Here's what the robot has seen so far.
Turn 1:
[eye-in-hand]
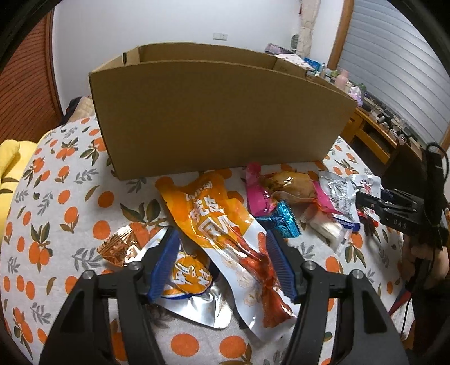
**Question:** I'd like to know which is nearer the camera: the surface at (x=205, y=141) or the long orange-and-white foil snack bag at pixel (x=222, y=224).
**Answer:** The long orange-and-white foil snack bag at pixel (x=222, y=224).

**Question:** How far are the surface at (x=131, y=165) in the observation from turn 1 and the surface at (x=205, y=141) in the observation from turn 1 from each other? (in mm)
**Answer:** 78 mm.

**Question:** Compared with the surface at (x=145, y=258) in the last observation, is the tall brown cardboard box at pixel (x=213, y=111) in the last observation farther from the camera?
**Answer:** Yes.

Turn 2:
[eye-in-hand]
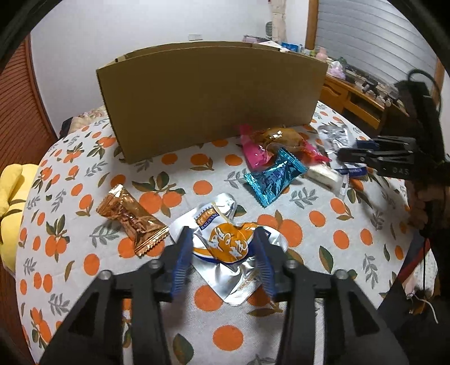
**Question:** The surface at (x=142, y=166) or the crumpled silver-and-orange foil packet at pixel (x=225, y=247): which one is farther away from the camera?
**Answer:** The surface at (x=142, y=166).

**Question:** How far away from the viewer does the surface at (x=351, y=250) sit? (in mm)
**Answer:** 125 mm.

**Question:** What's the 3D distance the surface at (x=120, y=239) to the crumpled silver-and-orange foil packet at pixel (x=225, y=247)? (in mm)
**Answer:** 92 mm.

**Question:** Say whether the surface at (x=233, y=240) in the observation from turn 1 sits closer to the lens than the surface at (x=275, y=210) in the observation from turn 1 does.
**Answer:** Yes.

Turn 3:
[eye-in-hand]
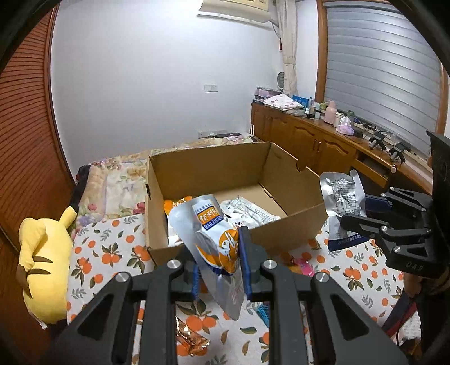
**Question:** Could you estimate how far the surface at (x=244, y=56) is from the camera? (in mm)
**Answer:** 1703 mm.

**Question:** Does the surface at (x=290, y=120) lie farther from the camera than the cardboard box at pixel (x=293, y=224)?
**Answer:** Yes.

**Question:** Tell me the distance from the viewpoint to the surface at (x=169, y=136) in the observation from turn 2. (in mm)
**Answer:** 186 mm.

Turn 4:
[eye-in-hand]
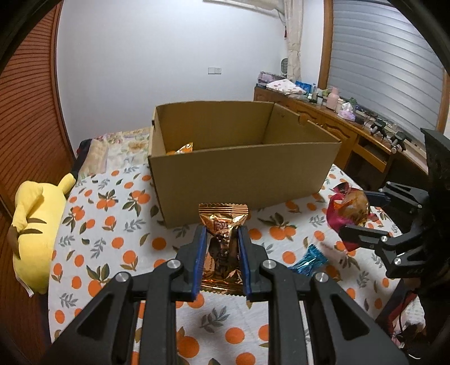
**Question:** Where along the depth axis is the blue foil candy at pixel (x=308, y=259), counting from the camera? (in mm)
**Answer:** 191 mm.

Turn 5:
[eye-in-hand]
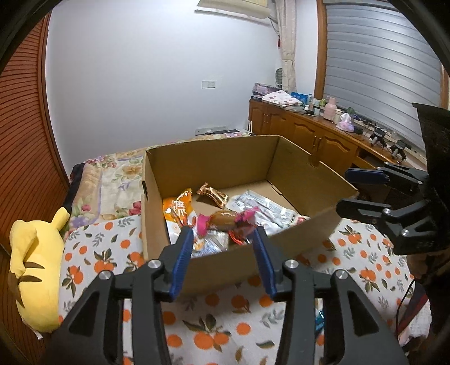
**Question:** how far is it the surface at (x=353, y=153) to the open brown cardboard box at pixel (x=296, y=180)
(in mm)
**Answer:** 1100 mm.

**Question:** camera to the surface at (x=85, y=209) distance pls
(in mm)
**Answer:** 564 mm.

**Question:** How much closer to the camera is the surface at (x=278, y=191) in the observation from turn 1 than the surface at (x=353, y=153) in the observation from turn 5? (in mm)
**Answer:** 872 mm.

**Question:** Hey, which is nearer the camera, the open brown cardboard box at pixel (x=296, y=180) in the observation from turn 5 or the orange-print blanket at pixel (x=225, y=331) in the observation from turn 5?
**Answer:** The orange-print blanket.

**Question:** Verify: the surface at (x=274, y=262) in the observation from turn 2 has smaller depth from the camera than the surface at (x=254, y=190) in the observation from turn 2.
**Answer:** Yes.

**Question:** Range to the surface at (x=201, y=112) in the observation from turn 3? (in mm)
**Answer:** 1952 mm.

